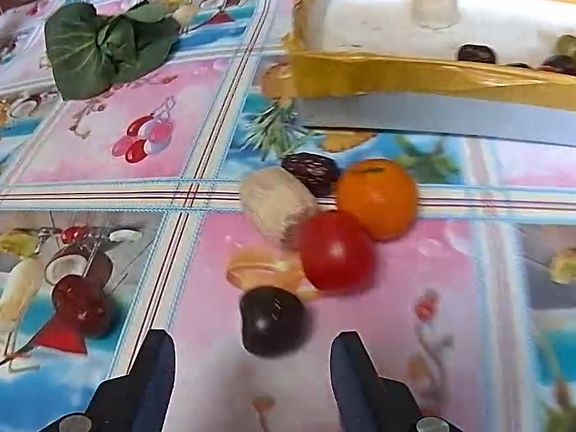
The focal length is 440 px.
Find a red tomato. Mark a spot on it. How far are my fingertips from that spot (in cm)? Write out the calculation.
Where the fingertips would meet: pixel (253, 347), depth ≈ 12.9 cm
Red tomato: pixel (334, 251), depth ≈ 15.7 cm
Forward = object depth - fingertip depth = 15.7 - 12.9 = 2.8 cm
Right of the fingertips ≈ 2.9 cm
Down from the fingertips ≈ -2.7 cm
Distance = √(forward² + right² + down²) = √(2.8² + 2.9² + (-2.7)²) = 4.9 cm
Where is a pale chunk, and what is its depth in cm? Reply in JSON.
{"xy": [276, 201], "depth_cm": 17.7}
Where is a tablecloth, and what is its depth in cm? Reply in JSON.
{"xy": [127, 132], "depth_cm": 27.1}
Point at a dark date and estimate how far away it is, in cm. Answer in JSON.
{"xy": [311, 172], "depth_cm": 19.5}
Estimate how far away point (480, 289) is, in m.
0.159
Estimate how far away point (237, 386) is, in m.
0.155
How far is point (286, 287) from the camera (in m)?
0.178
